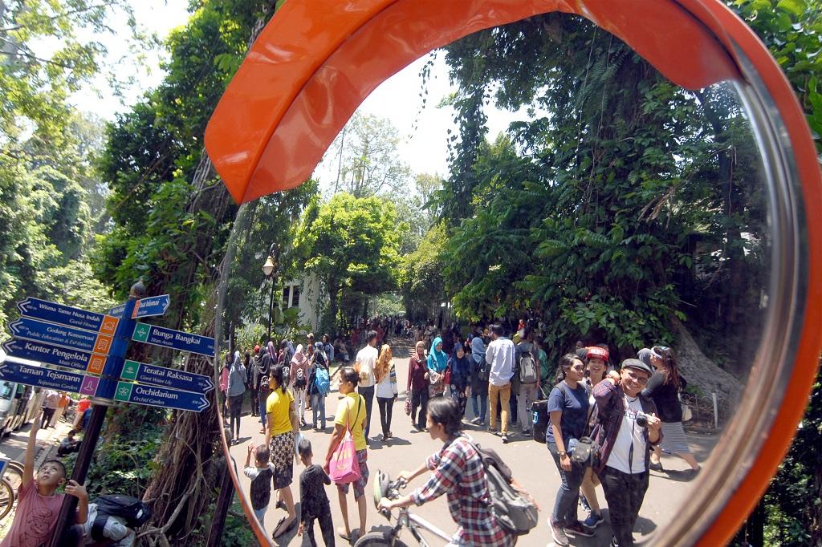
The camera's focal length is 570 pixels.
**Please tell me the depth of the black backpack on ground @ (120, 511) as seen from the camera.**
3.40 m

